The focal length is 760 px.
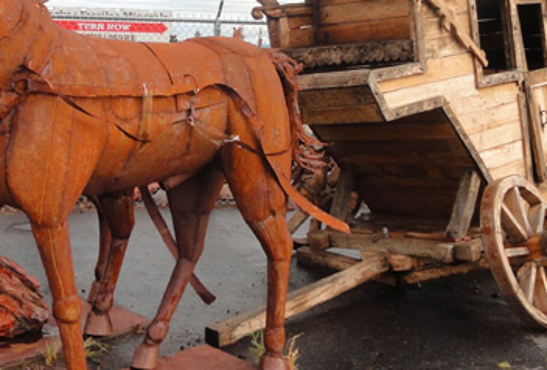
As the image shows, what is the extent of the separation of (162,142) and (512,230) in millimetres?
2683

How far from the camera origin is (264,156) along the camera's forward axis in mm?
4010

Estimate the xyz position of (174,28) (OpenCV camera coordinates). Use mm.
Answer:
(-1733, -2748, 13101)

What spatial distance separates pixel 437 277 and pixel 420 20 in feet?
7.82

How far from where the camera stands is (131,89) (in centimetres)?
341

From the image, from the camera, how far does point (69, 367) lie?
334 centimetres

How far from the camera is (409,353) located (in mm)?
4896

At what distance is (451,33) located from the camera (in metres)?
5.01

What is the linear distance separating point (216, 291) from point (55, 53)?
323 centimetres

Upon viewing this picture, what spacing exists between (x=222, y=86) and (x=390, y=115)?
112 cm

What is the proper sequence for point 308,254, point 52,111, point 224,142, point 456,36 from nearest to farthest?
point 52,111 < point 224,142 < point 456,36 < point 308,254

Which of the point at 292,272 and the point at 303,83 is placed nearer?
the point at 303,83

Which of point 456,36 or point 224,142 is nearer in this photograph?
point 224,142

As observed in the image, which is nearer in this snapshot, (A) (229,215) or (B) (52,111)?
(B) (52,111)

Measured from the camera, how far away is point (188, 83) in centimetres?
368

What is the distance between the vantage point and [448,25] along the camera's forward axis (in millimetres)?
4937

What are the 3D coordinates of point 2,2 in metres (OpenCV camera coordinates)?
(-1.12, -0.76, 3.01)

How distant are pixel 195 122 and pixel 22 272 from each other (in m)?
2.04

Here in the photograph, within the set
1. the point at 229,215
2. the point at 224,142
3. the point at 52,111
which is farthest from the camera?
the point at 229,215

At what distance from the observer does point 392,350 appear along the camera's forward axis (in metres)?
4.93

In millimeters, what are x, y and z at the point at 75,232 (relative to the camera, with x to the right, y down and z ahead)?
(-2023, 488, 7633)

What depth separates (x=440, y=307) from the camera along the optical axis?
582 cm

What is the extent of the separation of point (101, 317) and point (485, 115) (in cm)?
291
